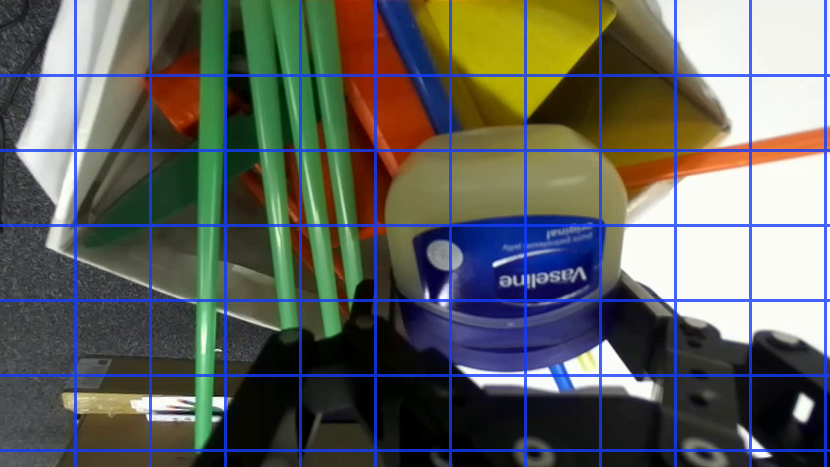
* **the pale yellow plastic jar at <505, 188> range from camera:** 120 mm.
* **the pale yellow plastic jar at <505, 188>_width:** 69 mm.
